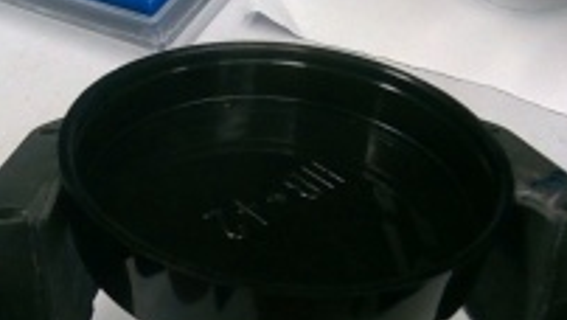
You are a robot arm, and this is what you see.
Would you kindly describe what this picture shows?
A gripper's dark jaws are on either side of a round, shiny black container with raised markings inside, above a pale surface with white paper and part of a clear tray holding something blue.

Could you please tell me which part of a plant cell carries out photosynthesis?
The chloroplast

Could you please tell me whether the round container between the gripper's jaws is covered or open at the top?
Open at the top

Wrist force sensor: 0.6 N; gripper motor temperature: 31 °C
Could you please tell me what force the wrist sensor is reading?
0.6 N

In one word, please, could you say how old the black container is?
Unknown

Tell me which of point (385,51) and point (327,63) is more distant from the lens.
Point (385,51).

